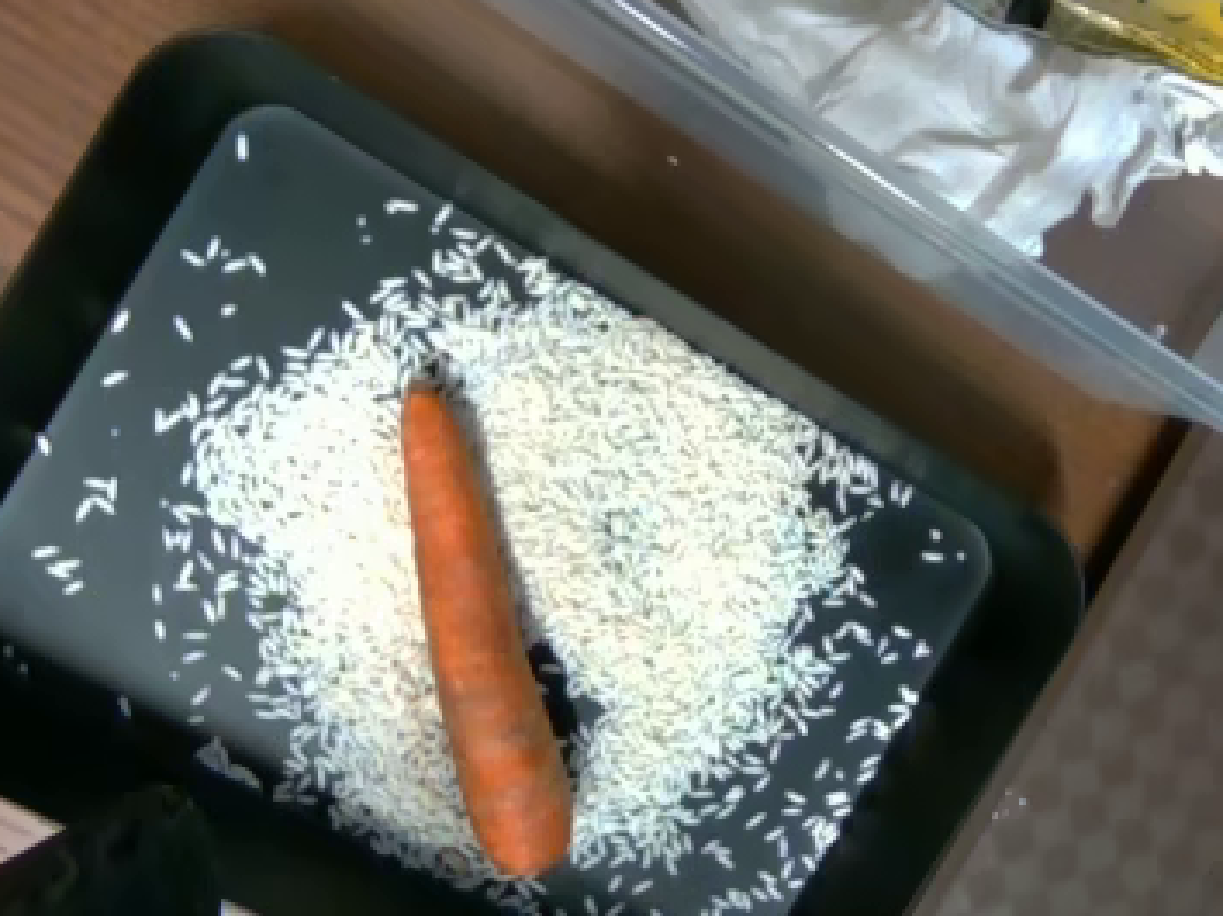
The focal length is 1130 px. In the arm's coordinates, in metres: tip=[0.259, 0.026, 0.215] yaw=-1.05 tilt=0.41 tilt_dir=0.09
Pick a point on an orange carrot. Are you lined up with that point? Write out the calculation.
Orange carrot: at (513, 772)
Where the gripper would land: (574, 503)
Offset right in the picture ≈ -0.018 m
Offset up in the picture ≈ -0.067 m
Picture right, in the arm's axes = (cos(yaw), sin(yaw)) = (cos(-1.05), sin(-1.05)) = (0.498, -0.867)
Picture up, in the arm's axes = (-sin(yaw), cos(yaw)) = (0.867, 0.498)
Move = offset right × picture right + offset up × picture up = -0.018 × (0.498, -0.867) + (-0.067) × (0.867, 0.498) = (-0.067, -0.018) m
Goal = tip + move = (0.259, 0.026) + (-0.067, -0.018) = (0.192, 0.008) m
Distance to move = √((-0.067)² + (-0.018)²) = 0.069 m
Lined up (within 0.02 m)? 0.069 ≥ 0.02, so no
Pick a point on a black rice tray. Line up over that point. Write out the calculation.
Black rice tray: at (50, 620)
Where the gripper would land: (574, 503)
Offset right in the picture ≈ -0.139 m
Offset up in the picture ≈ -0.030 m
Picture right, in the arm's axes = (cos(yaw), sin(yaw)) = (cos(-1.05), sin(-1.05)) = (0.498, -0.867)
Picture up, in the arm's axes = (-sin(yaw), cos(yaw)) = (0.867, 0.498)
Move = offset right × picture right + offset up × picture up = -0.139 × (0.498, -0.867) + (-0.030) × (0.867, 0.498) = (-0.095, 0.106) m
Goal = tip + move = (0.259, 0.026) + (-0.095, 0.106) = (0.164, 0.132) m
Distance to move = √((-0.095)² + 0.106²) = 0.142 m
Lined up to begin with (within 0.02 m)? 0.142 ≥ 0.02, so no
